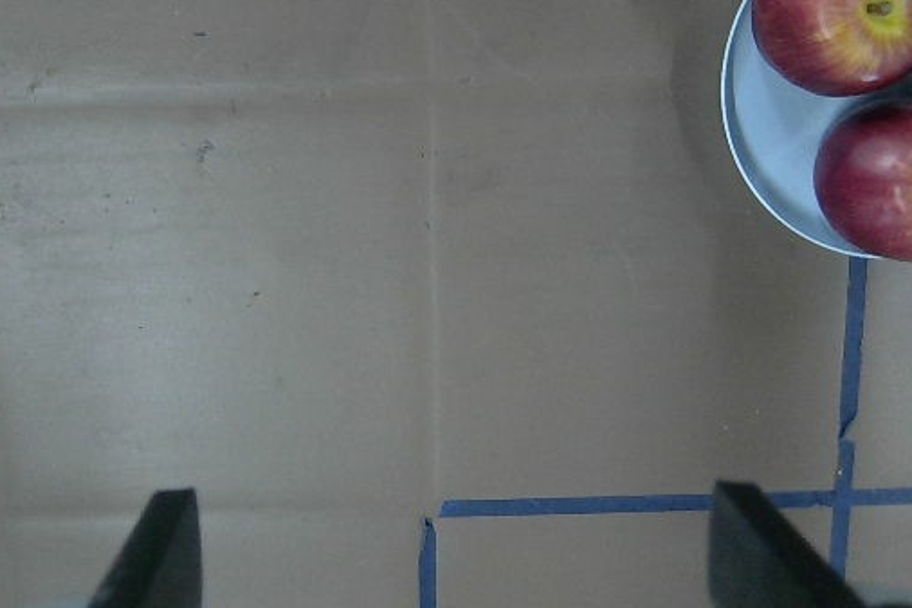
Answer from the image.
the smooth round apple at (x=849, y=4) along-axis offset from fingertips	21.9 cm
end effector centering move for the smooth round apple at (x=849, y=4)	right by 18.7 cm, then up by 12.4 cm
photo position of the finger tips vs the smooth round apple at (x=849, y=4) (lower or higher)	lower
